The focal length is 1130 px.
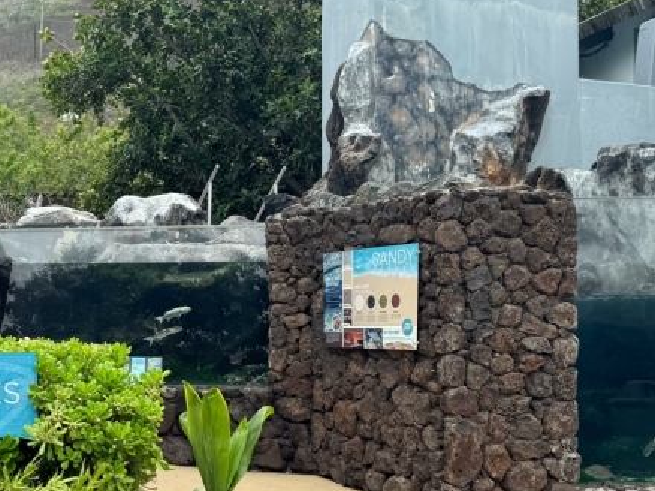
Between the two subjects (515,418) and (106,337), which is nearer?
(515,418)

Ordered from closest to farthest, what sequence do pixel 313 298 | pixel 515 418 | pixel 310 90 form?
pixel 515 418 < pixel 313 298 < pixel 310 90

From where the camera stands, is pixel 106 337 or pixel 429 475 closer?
pixel 429 475

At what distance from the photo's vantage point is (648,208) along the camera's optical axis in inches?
393

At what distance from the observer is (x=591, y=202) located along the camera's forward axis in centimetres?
990

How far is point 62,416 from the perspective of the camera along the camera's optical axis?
6.35 metres

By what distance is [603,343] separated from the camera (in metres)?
9.64

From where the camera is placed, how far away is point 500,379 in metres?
9.17

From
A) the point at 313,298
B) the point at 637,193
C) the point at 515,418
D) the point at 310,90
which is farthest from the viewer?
the point at 310,90

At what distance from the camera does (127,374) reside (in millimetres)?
6754

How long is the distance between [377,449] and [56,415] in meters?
4.13

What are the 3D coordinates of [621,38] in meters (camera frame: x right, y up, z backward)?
(5.15, 3.67, -21.42)

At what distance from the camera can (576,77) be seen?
15763 millimetres

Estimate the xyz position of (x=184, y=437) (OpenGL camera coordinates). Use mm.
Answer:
(-1440, -1949, -11306)

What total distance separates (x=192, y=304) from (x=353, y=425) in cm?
238

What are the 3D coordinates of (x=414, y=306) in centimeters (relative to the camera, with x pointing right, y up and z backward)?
(70, -50, -945)

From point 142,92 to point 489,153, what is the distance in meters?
10.5

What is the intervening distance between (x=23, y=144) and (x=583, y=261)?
26.3 meters

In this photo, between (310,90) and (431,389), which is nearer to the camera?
(431,389)

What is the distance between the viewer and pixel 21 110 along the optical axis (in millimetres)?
47444

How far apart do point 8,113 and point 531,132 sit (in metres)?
22.8

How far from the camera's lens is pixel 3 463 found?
6278 millimetres

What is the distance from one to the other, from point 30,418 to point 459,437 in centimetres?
396
